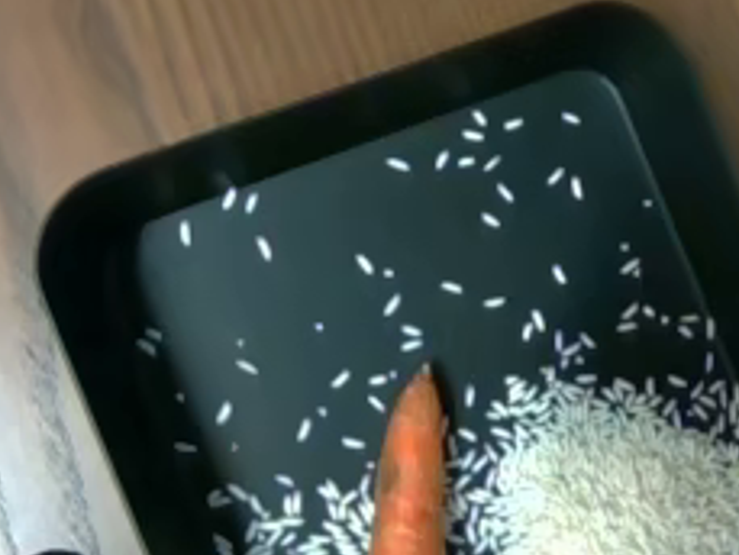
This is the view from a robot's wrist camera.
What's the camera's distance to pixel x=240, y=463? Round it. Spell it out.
Thirteen inches.
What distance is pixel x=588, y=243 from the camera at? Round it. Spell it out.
Thirteen inches.
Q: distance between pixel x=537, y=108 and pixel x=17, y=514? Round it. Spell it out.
Seven inches.
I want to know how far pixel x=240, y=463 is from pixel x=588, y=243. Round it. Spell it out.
Five inches.
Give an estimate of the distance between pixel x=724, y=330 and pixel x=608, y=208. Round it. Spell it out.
Two inches.
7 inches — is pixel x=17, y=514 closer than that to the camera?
No.
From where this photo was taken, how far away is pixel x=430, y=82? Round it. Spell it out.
Twelve inches.
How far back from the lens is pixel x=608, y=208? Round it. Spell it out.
Thirteen inches.
